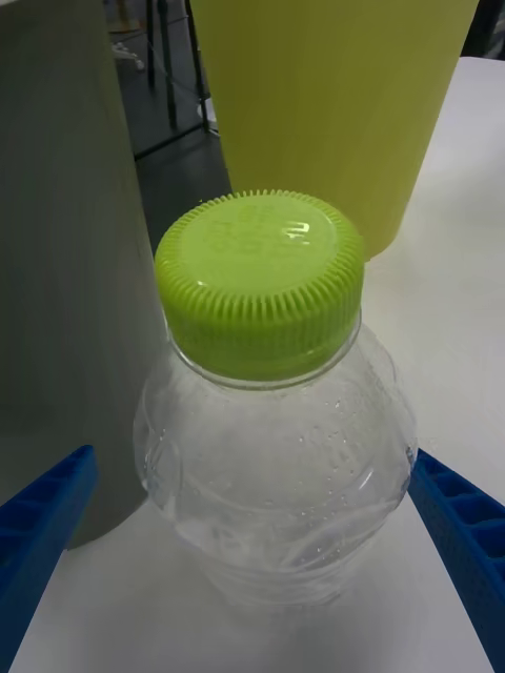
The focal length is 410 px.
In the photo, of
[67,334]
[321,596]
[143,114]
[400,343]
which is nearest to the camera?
[67,334]

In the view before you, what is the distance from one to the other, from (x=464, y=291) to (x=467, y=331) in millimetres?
45

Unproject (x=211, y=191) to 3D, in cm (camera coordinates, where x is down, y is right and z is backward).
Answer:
(-67.1, -17.7, -188.8)

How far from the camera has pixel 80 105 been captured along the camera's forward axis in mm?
107

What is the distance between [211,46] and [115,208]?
7.73 inches

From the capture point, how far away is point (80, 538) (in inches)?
8.81

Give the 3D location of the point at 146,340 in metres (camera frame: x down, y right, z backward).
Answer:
(0.001, -0.046, -0.184)

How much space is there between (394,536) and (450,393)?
0.10 metres

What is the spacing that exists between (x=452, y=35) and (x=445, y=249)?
0.17m

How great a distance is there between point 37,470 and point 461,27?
1.090ft

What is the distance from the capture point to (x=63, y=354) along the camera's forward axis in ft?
0.45

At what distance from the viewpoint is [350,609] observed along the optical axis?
202 millimetres

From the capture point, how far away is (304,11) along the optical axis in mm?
214

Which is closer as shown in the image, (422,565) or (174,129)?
(422,565)

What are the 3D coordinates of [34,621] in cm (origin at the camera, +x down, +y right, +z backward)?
(14.4, -11.0, -20.8)

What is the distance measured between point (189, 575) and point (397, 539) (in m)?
0.11

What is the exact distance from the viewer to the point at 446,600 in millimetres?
201

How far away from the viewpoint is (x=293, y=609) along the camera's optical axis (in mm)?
204

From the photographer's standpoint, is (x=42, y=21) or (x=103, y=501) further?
(x=103, y=501)

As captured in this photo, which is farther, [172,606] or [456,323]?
[456,323]

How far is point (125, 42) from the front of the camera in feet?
10.42

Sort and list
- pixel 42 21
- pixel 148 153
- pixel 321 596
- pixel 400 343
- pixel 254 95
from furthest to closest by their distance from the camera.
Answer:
pixel 148 153
pixel 400 343
pixel 254 95
pixel 321 596
pixel 42 21

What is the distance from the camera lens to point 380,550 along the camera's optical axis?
0.717 feet
